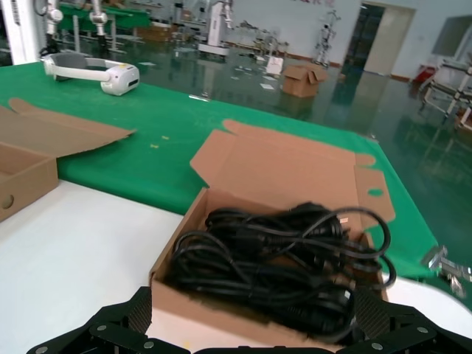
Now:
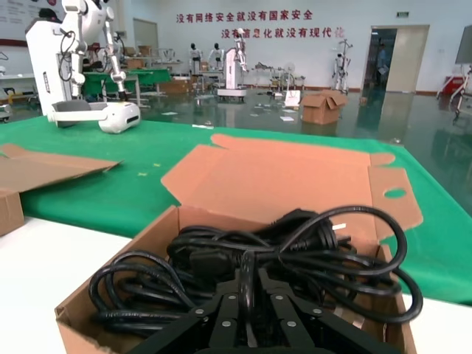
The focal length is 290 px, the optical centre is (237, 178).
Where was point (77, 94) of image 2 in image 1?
[52, 32]
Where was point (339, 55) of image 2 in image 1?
[326, 26]
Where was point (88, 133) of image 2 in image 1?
[87, 91]
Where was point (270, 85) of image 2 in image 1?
[252, 47]
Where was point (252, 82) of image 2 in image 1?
[235, 41]
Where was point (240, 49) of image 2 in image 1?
[227, 4]
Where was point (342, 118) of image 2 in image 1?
[319, 93]
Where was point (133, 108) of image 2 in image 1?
[134, 72]
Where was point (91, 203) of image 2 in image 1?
[117, 173]
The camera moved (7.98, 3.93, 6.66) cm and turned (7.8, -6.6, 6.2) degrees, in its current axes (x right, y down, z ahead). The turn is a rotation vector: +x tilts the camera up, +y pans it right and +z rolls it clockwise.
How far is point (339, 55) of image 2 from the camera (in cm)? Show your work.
Match in image 1: (326, 26)
Lens distortion: small
Without the rotation = (326, 26) rotated by (-7.8, 6.6, -6.2) degrees = (342, 58)
Disparity in x = 342 - 339 = 3 px, too small to triangulate
Estimated depth ≈ 631.7 cm
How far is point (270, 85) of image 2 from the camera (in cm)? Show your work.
Match in image 1: (252, 47)
Lens distortion: small
Without the rotation = (252, 47) rotated by (-7.8, 6.6, -6.2) degrees = (273, 88)
Disparity in x = 273 - 270 = 3 px, too small to triangulate
Estimated depth ≈ 675.3 cm
